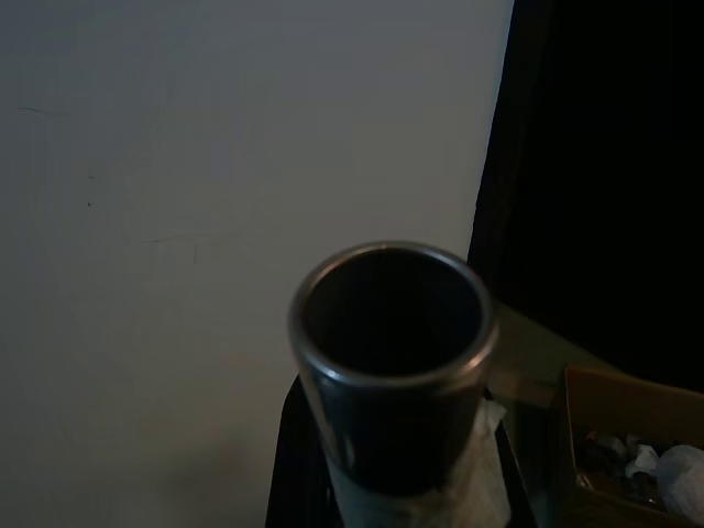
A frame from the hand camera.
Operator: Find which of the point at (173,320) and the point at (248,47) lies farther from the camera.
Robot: The point at (173,320)
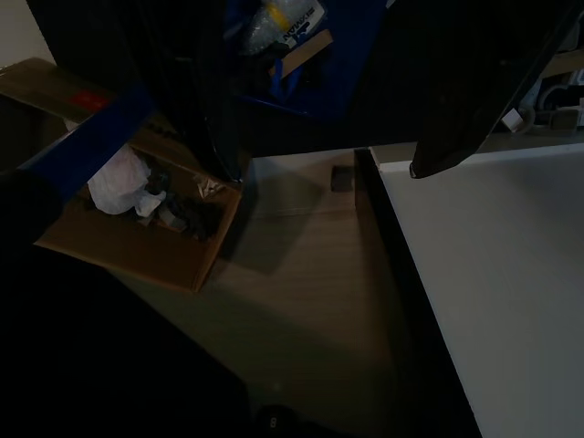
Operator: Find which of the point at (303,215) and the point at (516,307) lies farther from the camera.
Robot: The point at (303,215)
